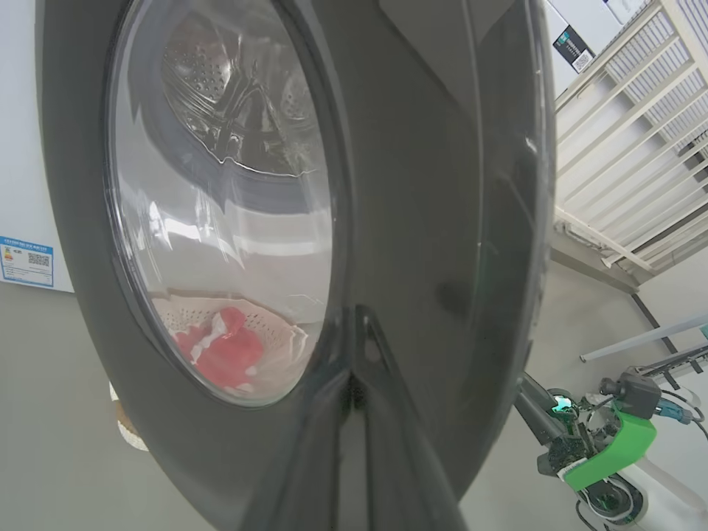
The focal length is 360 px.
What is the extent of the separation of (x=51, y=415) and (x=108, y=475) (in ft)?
0.416

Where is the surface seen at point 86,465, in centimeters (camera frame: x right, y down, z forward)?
(-39.5, 29.7, 51.6)

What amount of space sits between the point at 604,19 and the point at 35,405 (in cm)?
93.1

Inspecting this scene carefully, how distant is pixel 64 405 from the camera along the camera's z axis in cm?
54.6

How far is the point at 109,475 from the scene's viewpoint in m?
0.523

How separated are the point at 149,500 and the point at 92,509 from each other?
2.89 inches

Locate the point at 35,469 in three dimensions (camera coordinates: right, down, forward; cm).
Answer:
(-44.7, 28.8, 48.3)

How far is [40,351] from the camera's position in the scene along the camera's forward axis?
0.570 m

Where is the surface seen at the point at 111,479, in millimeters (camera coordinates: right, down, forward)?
(-360, 319, 522)

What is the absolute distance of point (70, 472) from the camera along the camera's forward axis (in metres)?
0.501

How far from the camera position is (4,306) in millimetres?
580

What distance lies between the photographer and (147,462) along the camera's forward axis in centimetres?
55.7

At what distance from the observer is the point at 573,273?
75.11 inches

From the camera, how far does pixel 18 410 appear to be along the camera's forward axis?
51.2cm

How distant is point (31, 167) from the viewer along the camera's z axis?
0.405 meters
